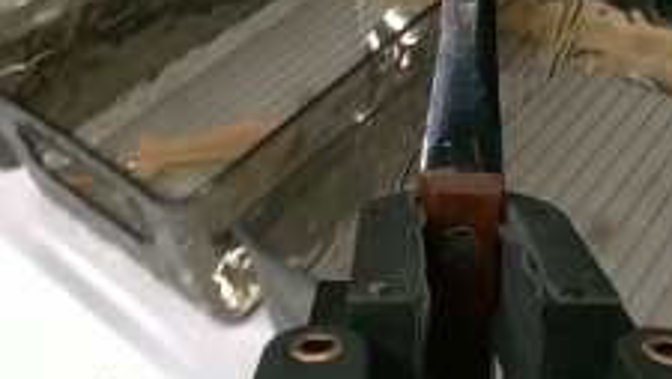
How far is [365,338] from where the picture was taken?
0.07 m

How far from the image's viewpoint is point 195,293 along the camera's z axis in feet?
0.87

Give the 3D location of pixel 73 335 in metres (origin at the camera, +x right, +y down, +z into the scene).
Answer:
(-0.109, 0.061, 0.280)

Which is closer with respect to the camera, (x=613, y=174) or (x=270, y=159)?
(x=270, y=159)

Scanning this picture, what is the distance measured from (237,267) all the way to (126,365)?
0.205 feet

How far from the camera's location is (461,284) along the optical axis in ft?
0.29

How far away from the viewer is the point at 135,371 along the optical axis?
10.38 inches

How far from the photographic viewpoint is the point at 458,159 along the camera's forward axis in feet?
0.29

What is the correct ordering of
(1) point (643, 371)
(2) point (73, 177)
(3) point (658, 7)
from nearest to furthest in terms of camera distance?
1. (1) point (643, 371)
2. (2) point (73, 177)
3. (3) point (658, 7)

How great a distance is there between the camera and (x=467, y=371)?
8.9 centimetres

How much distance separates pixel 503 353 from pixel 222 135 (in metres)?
0.27

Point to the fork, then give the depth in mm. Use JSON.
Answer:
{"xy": [461, 64], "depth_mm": 88}

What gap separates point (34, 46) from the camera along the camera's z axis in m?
0.33

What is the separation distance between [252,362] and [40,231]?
0.14 metres

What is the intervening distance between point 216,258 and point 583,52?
24.4cm

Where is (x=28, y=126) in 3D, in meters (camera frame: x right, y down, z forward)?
(-0.126, -0.026, 0.280)

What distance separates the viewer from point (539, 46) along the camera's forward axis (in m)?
0.33

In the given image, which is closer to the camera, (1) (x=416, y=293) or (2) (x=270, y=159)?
(1) (x=416, y=293)
